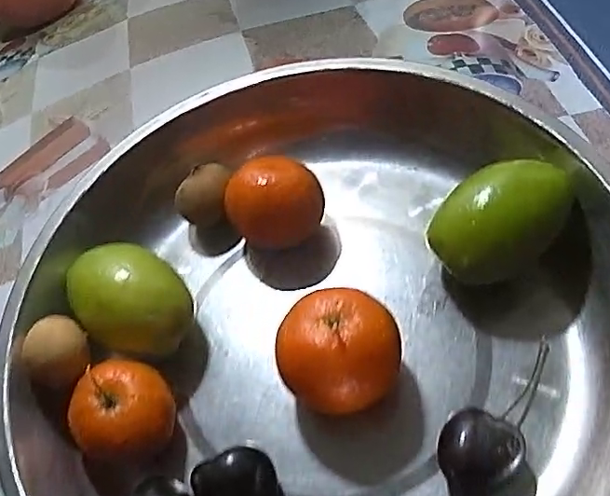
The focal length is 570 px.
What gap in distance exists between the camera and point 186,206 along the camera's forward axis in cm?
22.9

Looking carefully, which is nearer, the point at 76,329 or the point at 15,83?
the point at 76,329

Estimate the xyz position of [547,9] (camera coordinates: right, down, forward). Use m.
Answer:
(0.140, -0.143, 0.292)

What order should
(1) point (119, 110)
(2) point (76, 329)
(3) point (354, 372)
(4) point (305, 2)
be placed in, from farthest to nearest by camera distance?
(4) point (305, 2)
(1) point (119, 110)
(2) point (76, 329)
(3) point (354, 372)

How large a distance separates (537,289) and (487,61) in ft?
0.43

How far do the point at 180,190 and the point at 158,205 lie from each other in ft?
0.05

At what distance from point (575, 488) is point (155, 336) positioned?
0.15m

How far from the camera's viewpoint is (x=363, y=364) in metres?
0.16

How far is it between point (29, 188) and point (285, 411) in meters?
0.19

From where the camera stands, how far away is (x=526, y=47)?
0.27m

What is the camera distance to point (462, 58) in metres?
0.27

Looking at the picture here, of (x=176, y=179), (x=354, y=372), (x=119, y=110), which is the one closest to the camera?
(x=354, y=372)

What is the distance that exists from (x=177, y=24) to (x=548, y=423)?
0.30 metres

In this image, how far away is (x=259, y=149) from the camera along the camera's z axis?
9.72 inches

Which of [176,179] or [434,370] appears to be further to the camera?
[176,179]

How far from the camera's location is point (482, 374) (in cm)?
18.5

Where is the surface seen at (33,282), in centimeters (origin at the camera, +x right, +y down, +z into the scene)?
(-10.4, 1.0, 20.3)

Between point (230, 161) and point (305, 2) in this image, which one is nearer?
point (230, 161)

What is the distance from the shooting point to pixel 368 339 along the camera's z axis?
0.17 m

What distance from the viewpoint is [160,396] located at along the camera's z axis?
0.18 m

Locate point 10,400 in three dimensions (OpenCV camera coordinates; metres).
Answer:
(-0.103, 0.050, 0.176)

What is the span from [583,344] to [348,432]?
8.8cm

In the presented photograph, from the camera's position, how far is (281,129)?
246mm
